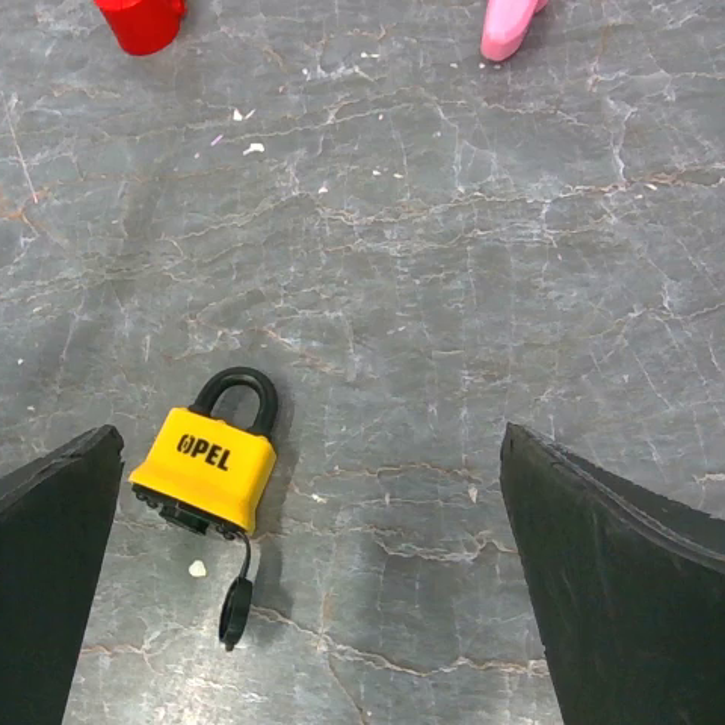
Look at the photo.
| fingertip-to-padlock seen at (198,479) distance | 10 cm |
